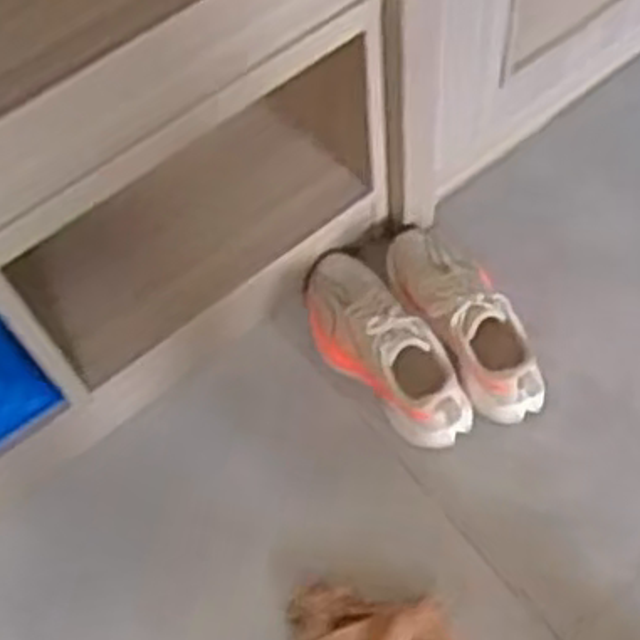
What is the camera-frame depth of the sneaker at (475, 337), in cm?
119.9
